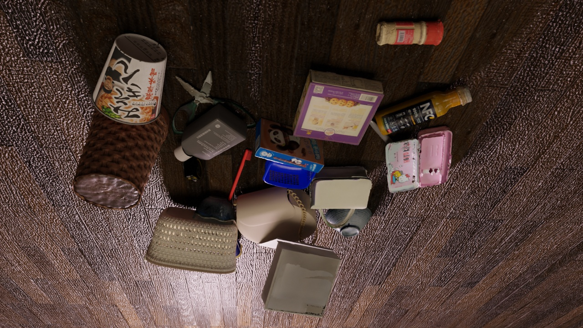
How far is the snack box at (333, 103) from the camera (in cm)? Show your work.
Edge pixels: (299, 101), (374, 114)
Actual size ≈ 15.0 cm
Size in the image = √((374 − 299)² + (114 − 101)²) = 76 px
Focal length ≈ 420 px
Depth = focal length × actual size ÷ size in the image = 420 × 15.0 ÷ 76 = 82.9 cm
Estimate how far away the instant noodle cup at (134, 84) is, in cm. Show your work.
Edge pixels: (130, 33), (130, 124)
Actual size ≈ 16.3 cm
Size in the image = 124 − 33 = 91 px
Depth = focal length × actual size ÷ size in the image = 420 × 16.3 ÷ 91 = 75.2 cm
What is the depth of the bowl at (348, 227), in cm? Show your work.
Edge pixels: (324, 216), (371, 214)
Actual size ≈ 13.5 cm
Size in the image = √((371 − 324)² + (216 − 214)²) = 47 px
Depth = focal length × actual size ÷ size in the image = 420 × 13.5 ÷ 47 = 120.6 cm
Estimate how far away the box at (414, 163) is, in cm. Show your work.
Edge pixels: (385, 158), (451, 158)
Actual size ≈ 15.9 cm
Size in the image = 451 − 385 = 66 px
Depth = focal length × actual size ÷ size in the image = 420 × 15.9 ÷ 66 = 101.2 cm
